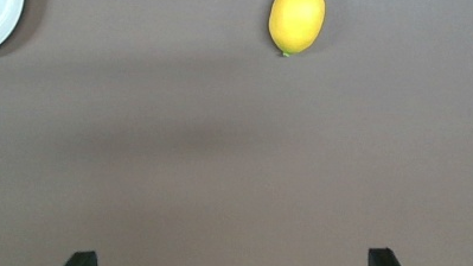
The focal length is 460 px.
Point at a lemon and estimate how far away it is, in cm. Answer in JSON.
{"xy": [298, 14], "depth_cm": 51.8}
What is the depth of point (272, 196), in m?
0.63
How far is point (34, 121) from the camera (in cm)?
61.9
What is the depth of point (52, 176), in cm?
63.4
